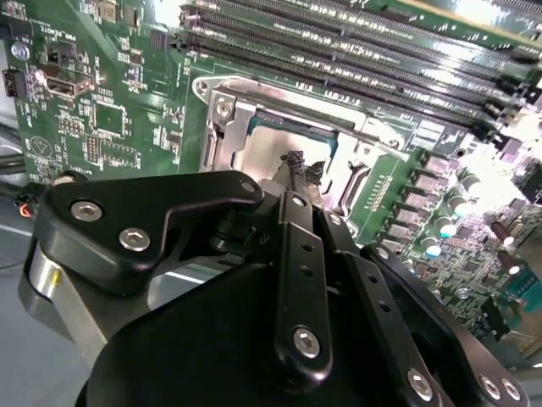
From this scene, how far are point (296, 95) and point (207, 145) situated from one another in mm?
50

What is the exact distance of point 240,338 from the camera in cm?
6.6

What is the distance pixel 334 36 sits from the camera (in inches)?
5.35

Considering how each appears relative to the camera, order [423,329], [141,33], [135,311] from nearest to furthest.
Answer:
[135,311] < [423,329] < [141,33]

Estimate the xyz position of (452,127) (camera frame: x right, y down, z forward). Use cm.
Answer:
(8.3, -3.4, 15.1)

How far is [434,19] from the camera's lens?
0.422 ft

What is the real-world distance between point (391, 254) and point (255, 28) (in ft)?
0.345

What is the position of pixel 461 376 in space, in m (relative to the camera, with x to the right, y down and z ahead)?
(0.046, 0.042, 0.079)

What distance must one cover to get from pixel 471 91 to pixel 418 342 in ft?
0.351

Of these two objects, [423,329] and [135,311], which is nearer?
[135,311]

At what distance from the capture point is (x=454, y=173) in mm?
164

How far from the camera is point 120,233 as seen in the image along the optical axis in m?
0.071

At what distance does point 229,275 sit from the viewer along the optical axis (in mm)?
81

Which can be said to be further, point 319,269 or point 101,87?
point 101,87

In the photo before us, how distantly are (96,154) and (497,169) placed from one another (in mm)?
206

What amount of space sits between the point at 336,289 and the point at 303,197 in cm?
4.0

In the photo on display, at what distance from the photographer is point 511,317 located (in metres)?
0.195

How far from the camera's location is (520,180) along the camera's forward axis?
16.2 centimetres

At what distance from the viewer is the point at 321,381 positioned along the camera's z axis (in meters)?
0.060

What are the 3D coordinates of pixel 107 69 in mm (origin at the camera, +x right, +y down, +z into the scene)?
(-77, -62, 157)

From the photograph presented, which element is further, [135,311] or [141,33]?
[141,33]

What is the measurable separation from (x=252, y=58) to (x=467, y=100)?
0.094 m

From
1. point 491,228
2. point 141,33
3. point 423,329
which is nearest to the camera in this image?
point 423,329
